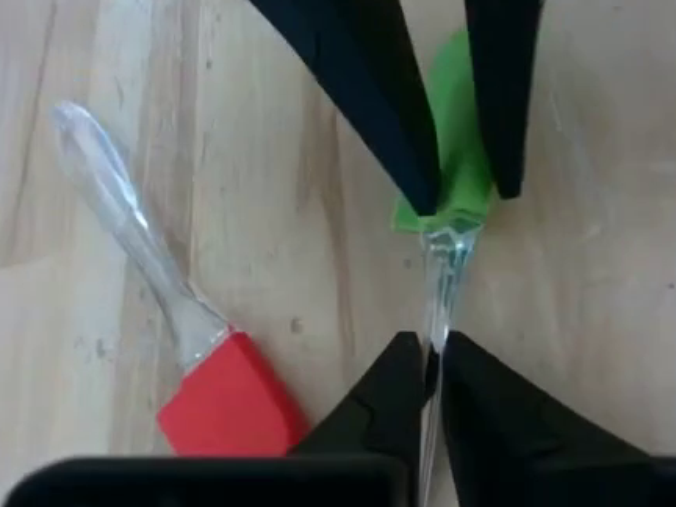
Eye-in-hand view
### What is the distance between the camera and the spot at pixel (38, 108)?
It's roughly 190 millimeters from the lens.

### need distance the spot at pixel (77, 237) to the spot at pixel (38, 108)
It's about 63 millimeters.

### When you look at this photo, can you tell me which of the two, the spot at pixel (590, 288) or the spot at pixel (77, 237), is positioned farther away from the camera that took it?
The spot at pixel (77, 237) is more distant.

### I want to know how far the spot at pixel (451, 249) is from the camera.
108 millimeters or so.

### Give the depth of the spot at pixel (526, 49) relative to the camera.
Somewhere near 78 millimeters.

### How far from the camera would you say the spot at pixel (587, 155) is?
About 105 millimeters from the camera.

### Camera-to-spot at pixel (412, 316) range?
Depth: 109 millimeters.

